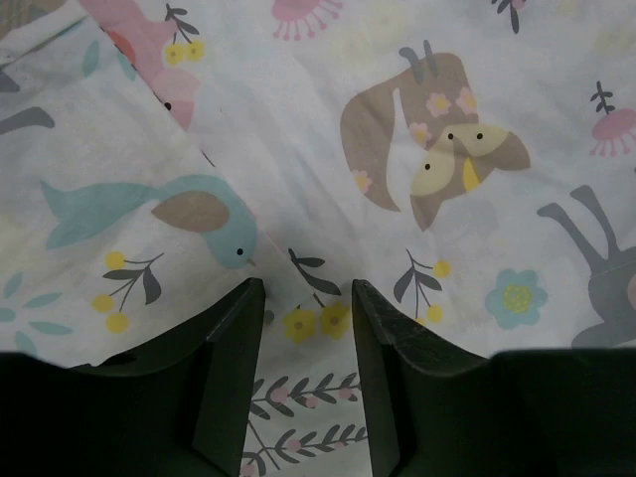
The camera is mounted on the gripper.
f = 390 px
**Where along the depth axis is the point at column 283, row 442, counting from the camera? Use inches. Number only.**
6.3

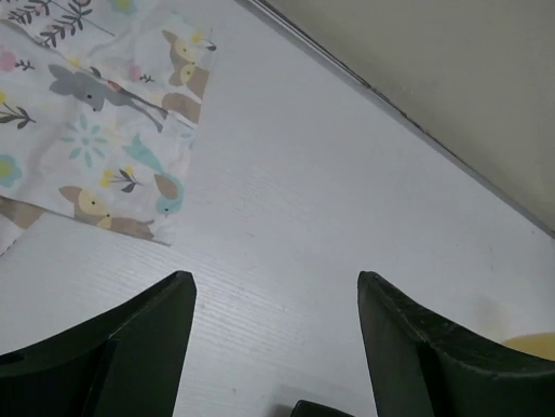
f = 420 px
**Where along the depth axis is the point at column 377, row 353, counting from the camera? Use inches. Number only.**
4.4

